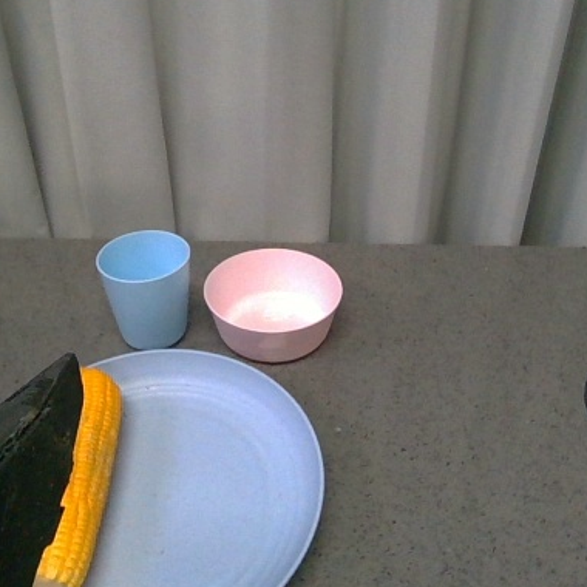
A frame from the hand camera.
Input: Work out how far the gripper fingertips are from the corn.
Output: 30.4cm.
